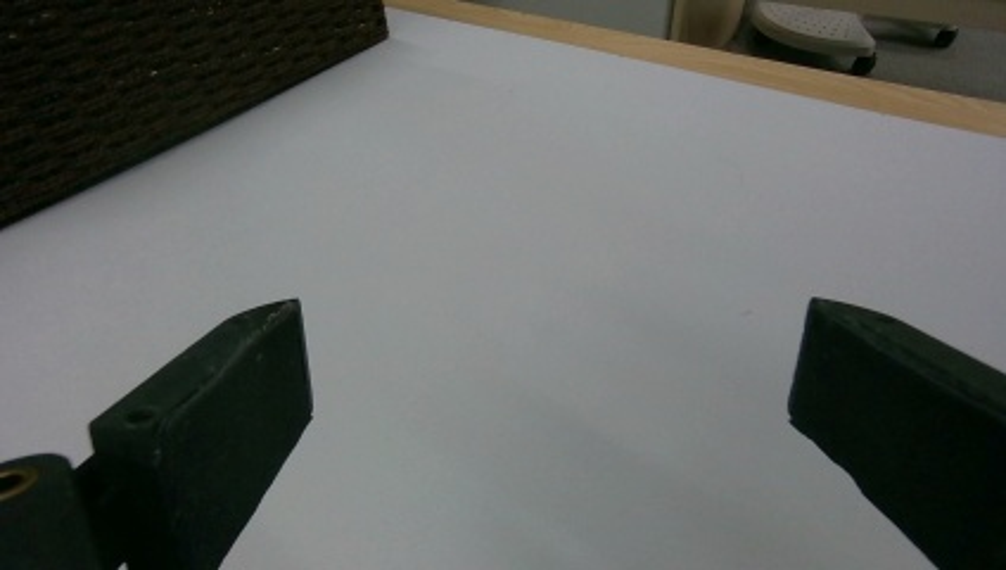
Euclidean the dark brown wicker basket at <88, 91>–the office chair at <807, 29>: 1.83 m
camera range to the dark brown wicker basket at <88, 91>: 0.34 m
